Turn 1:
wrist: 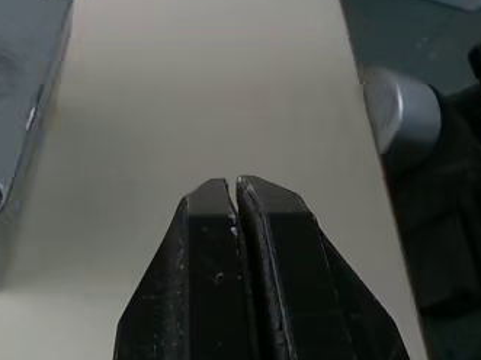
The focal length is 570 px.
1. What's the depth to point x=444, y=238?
33.7 cm
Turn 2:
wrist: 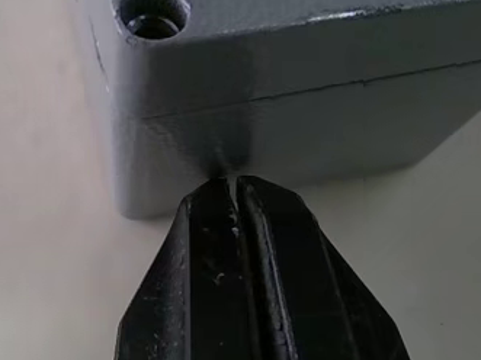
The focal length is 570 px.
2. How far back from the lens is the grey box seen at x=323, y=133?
9.2 cm
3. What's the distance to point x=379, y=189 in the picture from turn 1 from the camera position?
23.0 cm
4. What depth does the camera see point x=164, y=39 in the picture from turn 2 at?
6.1 cm
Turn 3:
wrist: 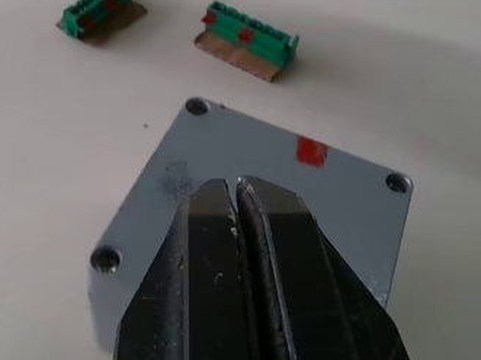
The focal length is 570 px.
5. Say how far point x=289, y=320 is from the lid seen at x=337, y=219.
11.3 cm
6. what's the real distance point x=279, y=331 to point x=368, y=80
25.0 cm
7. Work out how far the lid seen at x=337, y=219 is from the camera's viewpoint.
17.4 cm
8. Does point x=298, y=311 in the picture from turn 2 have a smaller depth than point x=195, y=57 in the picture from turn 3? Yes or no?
yes
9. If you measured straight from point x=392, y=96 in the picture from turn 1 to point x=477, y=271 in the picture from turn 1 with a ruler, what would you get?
13.2 cm
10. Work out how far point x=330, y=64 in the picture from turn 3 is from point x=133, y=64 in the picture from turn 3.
10.1 cm
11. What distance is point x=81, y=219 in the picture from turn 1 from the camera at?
17.5 cm
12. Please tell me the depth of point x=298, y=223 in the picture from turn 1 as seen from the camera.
7.8 cm
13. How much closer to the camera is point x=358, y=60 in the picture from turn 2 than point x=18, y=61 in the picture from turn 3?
18.7 cm
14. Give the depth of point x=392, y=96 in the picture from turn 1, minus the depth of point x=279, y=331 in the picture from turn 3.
33.1 cm
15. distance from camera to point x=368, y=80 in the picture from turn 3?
29.6 cm
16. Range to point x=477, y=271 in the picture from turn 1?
31.6 cm
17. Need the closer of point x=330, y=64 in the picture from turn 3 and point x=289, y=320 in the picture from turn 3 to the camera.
point x=289, y=320 in the picture from turn 3
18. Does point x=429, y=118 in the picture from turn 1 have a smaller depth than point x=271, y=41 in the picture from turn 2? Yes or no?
no
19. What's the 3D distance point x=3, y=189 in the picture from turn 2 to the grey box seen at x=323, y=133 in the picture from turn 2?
6.3 cm
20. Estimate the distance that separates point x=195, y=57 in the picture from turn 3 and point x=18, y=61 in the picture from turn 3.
8.7 cm
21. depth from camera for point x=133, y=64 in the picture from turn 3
27.5 cm
